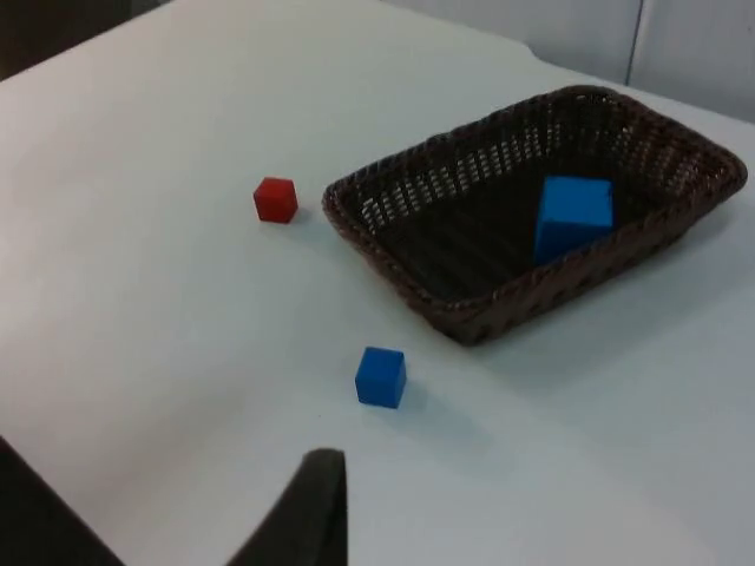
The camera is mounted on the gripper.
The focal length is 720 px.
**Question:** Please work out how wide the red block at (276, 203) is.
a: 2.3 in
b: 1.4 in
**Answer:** b

